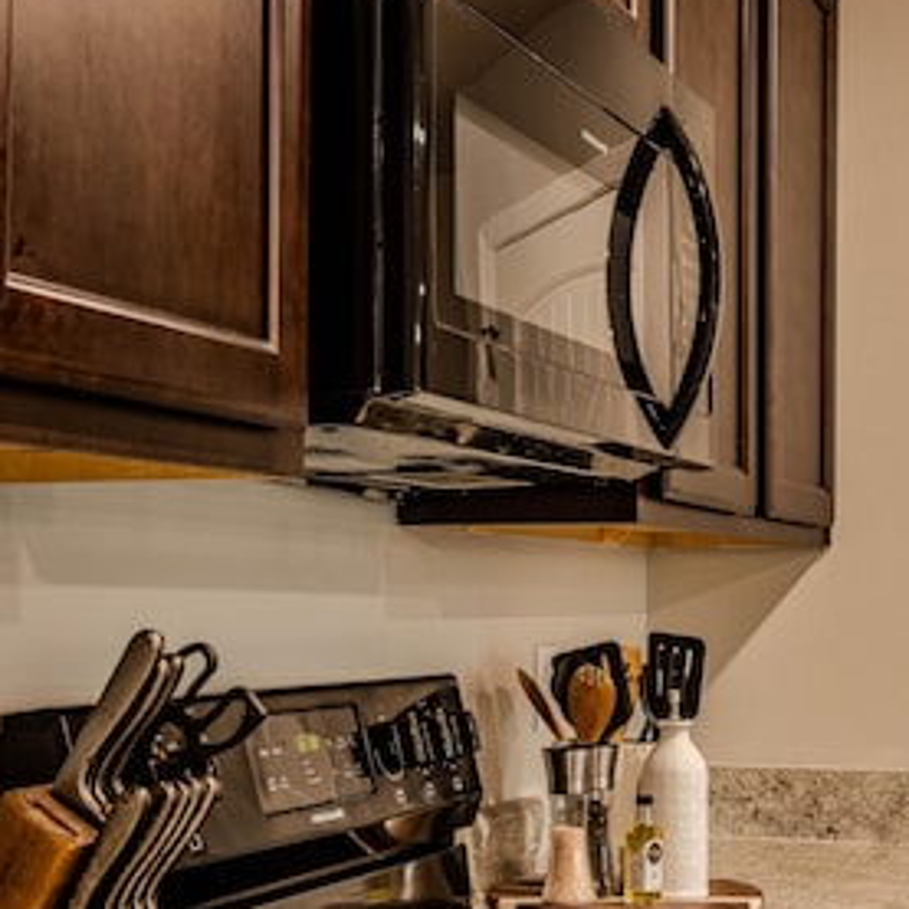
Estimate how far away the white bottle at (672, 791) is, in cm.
209.4
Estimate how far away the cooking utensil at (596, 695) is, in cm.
217.6
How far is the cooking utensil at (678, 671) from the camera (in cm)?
224.4
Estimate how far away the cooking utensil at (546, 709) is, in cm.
218.3
